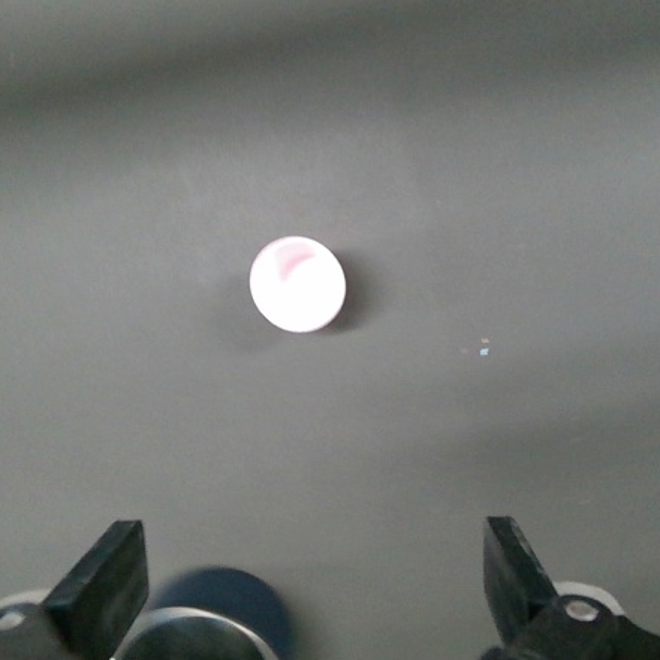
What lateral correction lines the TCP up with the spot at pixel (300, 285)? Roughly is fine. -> 0.04 m to the left.
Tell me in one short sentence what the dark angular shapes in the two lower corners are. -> They appear to be the two open fingers of the gripper.
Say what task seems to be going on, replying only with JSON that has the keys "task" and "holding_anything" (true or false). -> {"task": "approaching an object on a surface, possibly to pick it up", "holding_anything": false}
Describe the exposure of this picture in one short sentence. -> The picture is rather dim and grainy overall, but the brightest object is overexposed to nearly pure white.
